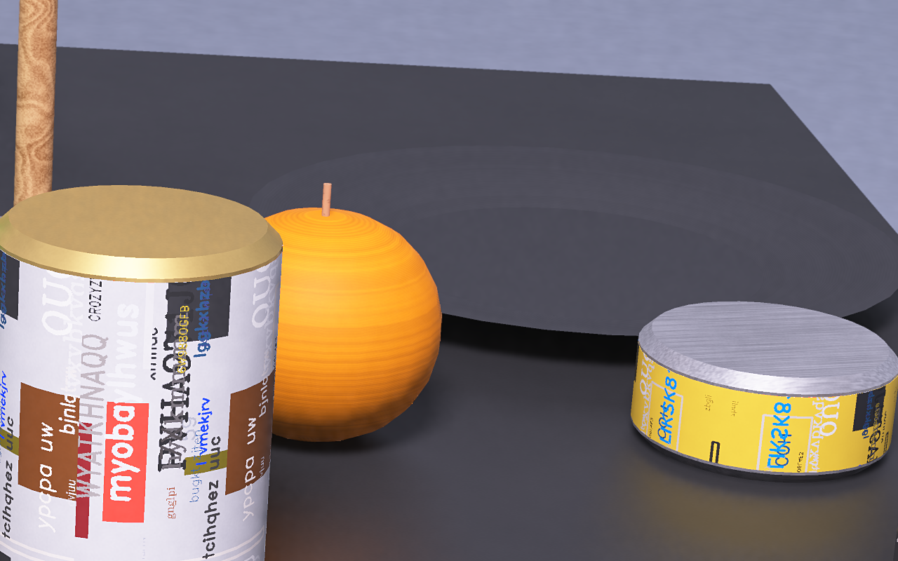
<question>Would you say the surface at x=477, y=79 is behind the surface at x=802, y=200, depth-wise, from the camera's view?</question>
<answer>Yes.</answer>
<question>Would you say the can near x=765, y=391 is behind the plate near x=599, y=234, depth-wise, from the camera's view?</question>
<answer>No.</answer>
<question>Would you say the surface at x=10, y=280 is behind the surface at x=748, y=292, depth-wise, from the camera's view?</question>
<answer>No.</answer>
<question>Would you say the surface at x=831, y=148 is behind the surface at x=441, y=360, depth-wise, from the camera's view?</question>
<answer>Yes.</answer>
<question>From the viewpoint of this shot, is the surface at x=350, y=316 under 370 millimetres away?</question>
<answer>No.</answer>
